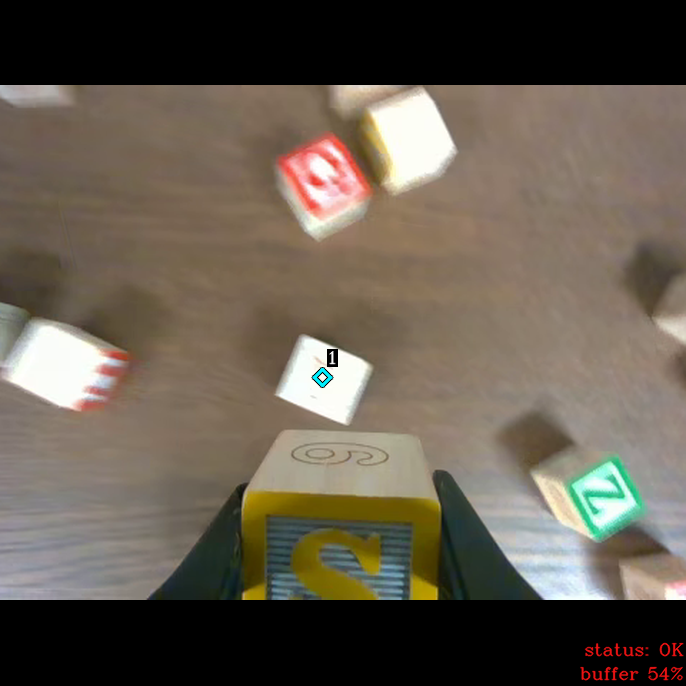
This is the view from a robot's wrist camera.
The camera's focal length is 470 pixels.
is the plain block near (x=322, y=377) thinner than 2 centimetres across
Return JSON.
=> {"value": false}
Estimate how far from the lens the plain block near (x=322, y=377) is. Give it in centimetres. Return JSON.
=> {"value_cm": 21.0}
